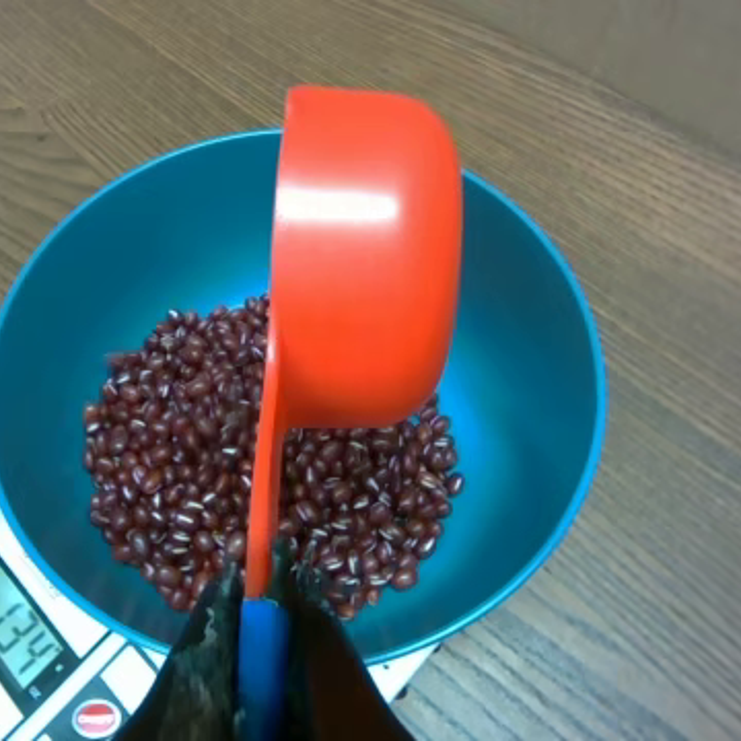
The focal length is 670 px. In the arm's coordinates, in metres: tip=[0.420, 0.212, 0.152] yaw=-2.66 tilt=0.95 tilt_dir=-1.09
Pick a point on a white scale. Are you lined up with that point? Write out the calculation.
White scale: pixel (29, 676)
Spot straight below the gripper: (281, 613)
Error right in the picture ≈ -0.086 m
Error up in the picture ≈ 0.004 m
Picture right, in the arm's axes = (cos(yaw), sin(yaw)) = (cos(-2.66), sin(-2.66)) = (-0.886, -0.463)
Picture up, in the arm's axes = (-sin(yaw), cos(yaw)) = (0.463, -0.886)
Move = error right × picture right + error up × picture up = -0.086 × (-0.886, -0.463) + 0.004 × (0.463, -0.886) = (0.078, 0.036) m
Goal = tip + move = (0.420, 0.212) + (0.078, 0.036) = (0.498, 0.248) m
Distance to move = √(0.078² + 0.036²) = 0.086 m
Lined up (within 0.02 m)? 0.086 ≥ 0.02, so no
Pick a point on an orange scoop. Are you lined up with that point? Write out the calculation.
Orange scoop: pixel (367, 192)
Spot straight below the gripper: (281, 613)
Error right in the picture ≈ 0.013 m
Error up in the picture ≈ 0.055 m
Picture right, in the arm's axes = (cos(yaw), sin(yaw)) = (cos(-2.66), sin(-2.66)) = (-0.886, -0.463)
Picture up, in the arm's axes = (-sin(yaw), cos(yaw)) = (0.463, -0.886)
Move = error right × picture right + error up × picture up = 0.013 × (-0.886, -0.463) + 0.055 × (0.463, -0.886) = (0.014, -0.055) m
Goal = tip + move = (0.420, 0.212) + (0.014, -0.055) = (0.434, 0.157) m
Distance to move = √(0.014² + (-0.055)²) = 0.057 m
Lined up (within 0.02 m)? 0.057 ≥ 0.02, so no
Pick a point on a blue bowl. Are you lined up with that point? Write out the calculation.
Blue bowl: pixel (157, 248)
Spot straight below the gripper: (281, 613)
Error right in the picture ≈ -0.045 m
Error up in the picture ≈ 0.138 m
Picture right, in the arm's axes = (cos(yaw), sin(yaw)) = (cos(-2.66), sin(-2.66)) = (-0.886, -0.463)
Picture up, in the arm's axes = (-sin(yaw), cos(yaw)) = (0.463, -0.886)
Move = error right × picture right + error up × picture up = -0.045 × (-0.886, -0.463) + 0.138 × (0.463, -0.886) = (0.104, -0.101) m
Goal = tip + move = (0.420, 0.212) + (0.104, -0.101) = (0.524, 0.111) m
Distance to move = √(0.104² + (-0.101)²) = 0.145 m
Lined up (within 0.02 m)? 0.145 ≥ 0.02, so no
